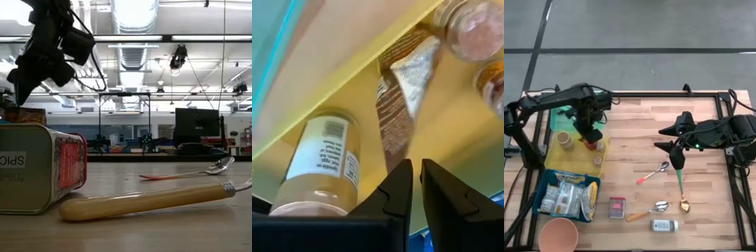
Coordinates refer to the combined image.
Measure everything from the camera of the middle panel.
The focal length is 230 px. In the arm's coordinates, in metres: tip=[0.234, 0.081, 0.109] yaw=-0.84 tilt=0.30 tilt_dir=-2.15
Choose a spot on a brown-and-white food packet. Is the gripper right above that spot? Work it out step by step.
Brown-and-white food packet: at (402, 98)
Spot straight below the gripper: (410, 131)
Offset right in the picture ≈ -0.003 m
Offset up in the picture ≈ 0.015 m
Picture right, in the arm's axes = (cos(yaw), sin(yaw)) = (cos(-0.84), sin(-0.84)) = (0.667, -0.745)
Picture up, in the arm's axes = (-sin(yaw), cos(yaw)) = (0.745, 0.667)
Move = offset right × picture right + offset up × picture up = -0.003 × (0.667, -0.745) + 0.015 × (0.745, 0.667) = (0.009, 0.012) m
Target = tip + move = (0.234, 0.081) + (0.009, 0.012) = (0.243, 0.093) m
Distance to move = √(0.009² + 0.012²) = 0.015 m
Lined up (within 0.02 m)? 0.015 < 0.02, so yes
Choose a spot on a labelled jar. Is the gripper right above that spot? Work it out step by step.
Labelled jar: at (317, 164)
Spot straight below the gripper: (410, 131)
Offset right in the picture ≈ -0.064 m
Offset up in the picture ≈ -0.037 m
Picture right, in the arm's axes = (cos(yaw), sin(yaw)) = (cos(-0.84), sin(-0.84)) = (0.667, -0.745)
Picture up, in the arm's axes = (-sin(yaw), cos(yaw)) = (0.745, 0.667)
Move = offset right × picture right + offset up × picture up = -0.064 × (0.667, -0.745) + (-0.037) × (0.745, 0.667) = (-0.070, 0.023) m
Target = tip + move = (0.234, 0.081) + (-0.070, 0.023) = (0.164, 0.104) m
Distance to move = √((-0.070)² + 0.023²) = 0.074 m
Lined up (within 0.02 m)? 0.074 ≥ 0.02, so no
